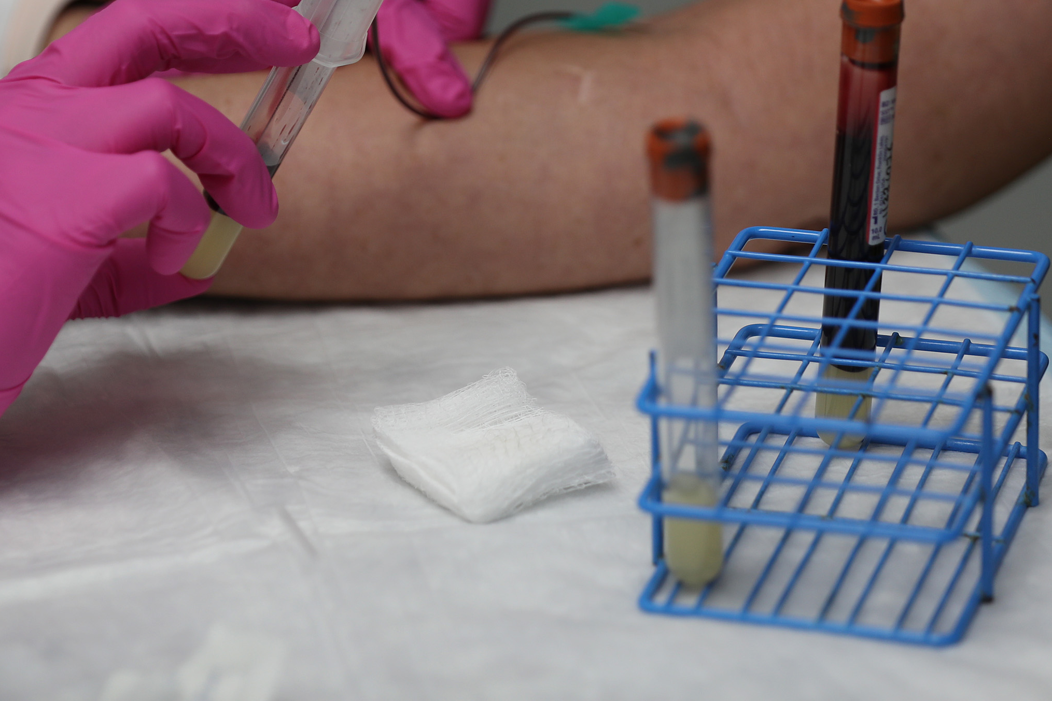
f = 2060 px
How long is the blood tube with orange cap located at (685, 347), as best you can tell? A rough figure will do.
=> 11 cm
What's the blood collection tube holder located at (906, 460)'s width? A rough figure will do.
=> 11 cm
Actual length of the folded gauze pad located at (489, 449), please. A rough figure will do.
=> 6 cm
